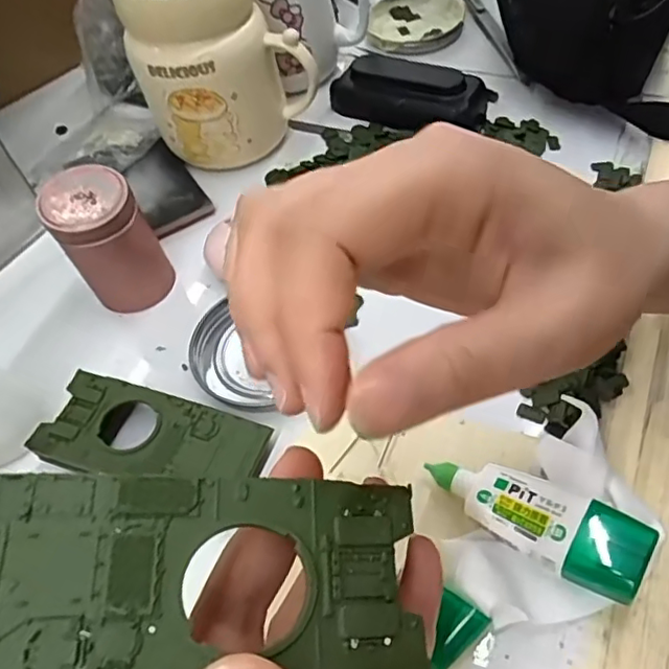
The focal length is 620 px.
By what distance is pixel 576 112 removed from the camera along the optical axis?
16.35 inches

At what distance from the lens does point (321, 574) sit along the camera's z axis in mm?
137

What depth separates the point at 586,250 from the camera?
0.15 metres

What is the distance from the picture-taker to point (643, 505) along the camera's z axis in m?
0.25

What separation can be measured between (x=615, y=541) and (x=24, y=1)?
52.8 centimetres

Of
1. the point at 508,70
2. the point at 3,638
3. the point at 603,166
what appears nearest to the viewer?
the point at 3,638

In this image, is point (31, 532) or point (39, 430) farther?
point (39, 430)

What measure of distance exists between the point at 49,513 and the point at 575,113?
16.02 inches

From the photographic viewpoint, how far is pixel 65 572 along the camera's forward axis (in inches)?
4.98

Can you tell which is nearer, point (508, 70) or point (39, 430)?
point (39, 430)

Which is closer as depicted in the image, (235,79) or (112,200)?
(112,200)

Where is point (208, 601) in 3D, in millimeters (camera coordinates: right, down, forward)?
(-30, 65, 153)

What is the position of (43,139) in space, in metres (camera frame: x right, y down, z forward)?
(-0.208, -0.141, 0.498)

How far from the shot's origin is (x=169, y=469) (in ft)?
0.95

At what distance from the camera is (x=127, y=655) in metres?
0.12

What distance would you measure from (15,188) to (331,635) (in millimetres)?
367

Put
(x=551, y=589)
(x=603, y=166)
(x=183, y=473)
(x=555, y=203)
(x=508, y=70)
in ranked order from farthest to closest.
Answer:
(x=508, y=70), (x=603, y=166), (x=183, y=473), (x=551, y=589), (x=555, y=203)

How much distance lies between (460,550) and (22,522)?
174 millimetres

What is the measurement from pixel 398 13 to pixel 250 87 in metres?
0.20

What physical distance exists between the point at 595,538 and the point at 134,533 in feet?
0.59

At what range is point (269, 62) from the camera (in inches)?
16.08

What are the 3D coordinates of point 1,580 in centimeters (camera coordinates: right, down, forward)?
(-6.2, 4.7, 12.4)

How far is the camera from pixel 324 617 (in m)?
0.13
